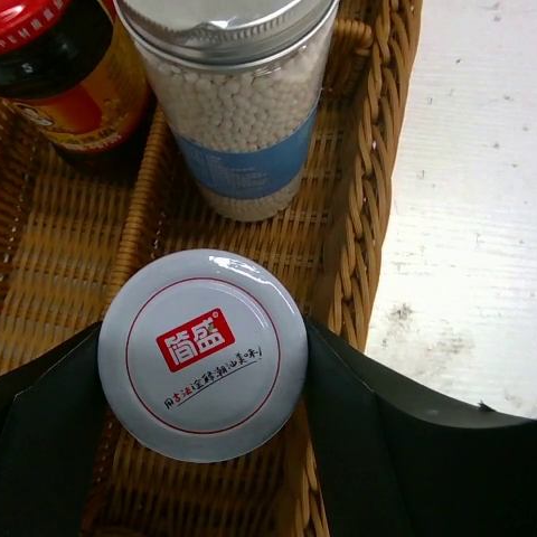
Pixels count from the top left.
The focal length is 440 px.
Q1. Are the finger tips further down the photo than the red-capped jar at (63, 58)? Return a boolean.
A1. true

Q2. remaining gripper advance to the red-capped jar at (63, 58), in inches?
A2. 2.5 in

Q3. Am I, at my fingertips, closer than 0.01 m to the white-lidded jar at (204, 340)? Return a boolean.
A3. false

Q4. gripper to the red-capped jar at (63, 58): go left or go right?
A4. left

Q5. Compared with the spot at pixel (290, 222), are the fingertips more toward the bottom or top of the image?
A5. bottom

